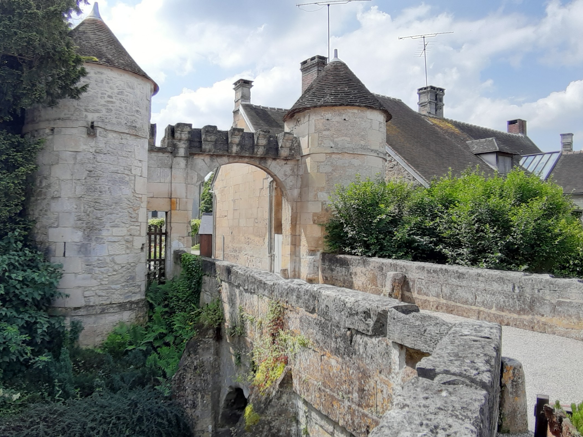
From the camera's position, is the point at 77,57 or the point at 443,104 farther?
the point at 443,104

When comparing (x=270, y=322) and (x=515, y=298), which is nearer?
(x=270, y=322)

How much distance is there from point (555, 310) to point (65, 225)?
7514 mm

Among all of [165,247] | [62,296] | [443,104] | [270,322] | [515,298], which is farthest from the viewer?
[443,104]

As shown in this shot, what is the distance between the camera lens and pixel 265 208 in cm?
1405

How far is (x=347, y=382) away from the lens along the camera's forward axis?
4014mm

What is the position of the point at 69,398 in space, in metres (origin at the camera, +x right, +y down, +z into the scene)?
(-3.35, 2.71, 7.03)

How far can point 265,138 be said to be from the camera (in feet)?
36.1

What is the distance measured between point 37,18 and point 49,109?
157cm

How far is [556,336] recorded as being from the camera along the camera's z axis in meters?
6.06

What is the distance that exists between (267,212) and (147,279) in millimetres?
4912

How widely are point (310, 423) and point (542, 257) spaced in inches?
244

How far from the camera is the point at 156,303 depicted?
8920mm

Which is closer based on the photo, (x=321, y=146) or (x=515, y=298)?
(x=515, y=298)

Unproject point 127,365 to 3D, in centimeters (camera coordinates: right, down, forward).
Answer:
(-273, 244, 782)

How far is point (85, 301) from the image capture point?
8.09 meters

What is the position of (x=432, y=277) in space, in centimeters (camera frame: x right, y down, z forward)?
(224, 94, 766)

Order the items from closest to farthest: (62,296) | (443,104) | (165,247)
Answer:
(62,296) → (165,247) → (443,104)

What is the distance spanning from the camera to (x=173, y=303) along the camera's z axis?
888 centimetres

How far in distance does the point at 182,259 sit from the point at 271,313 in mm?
4180

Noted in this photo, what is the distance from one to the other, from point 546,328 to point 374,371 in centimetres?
364

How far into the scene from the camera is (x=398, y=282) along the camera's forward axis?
807cm

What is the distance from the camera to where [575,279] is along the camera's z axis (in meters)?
6.22
